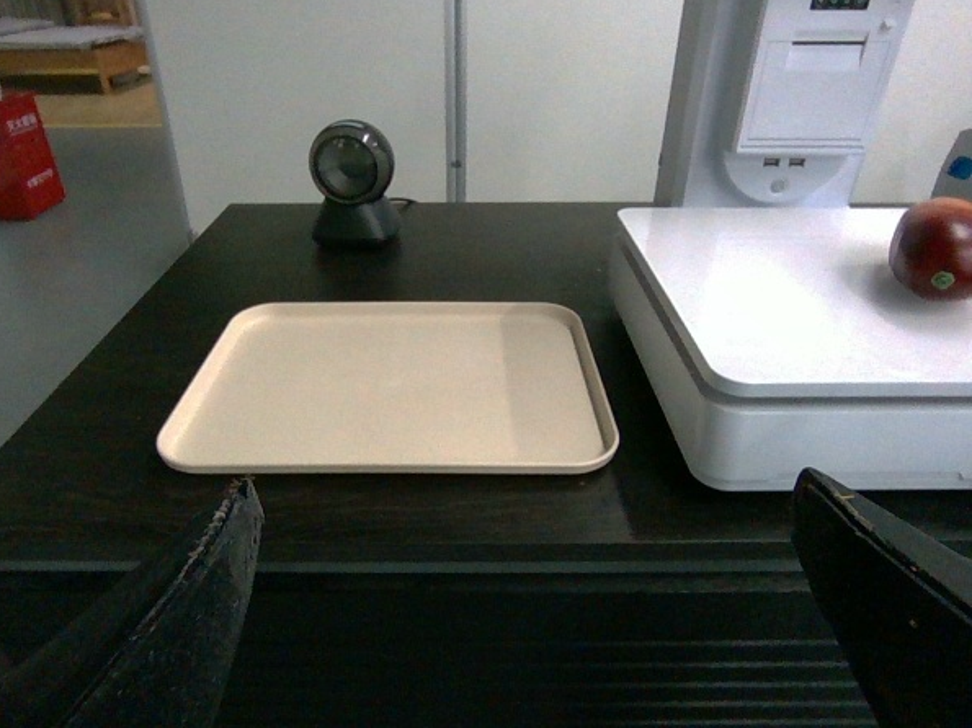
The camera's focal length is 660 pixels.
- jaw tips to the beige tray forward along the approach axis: 340 mm
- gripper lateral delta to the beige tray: Left 62 mm
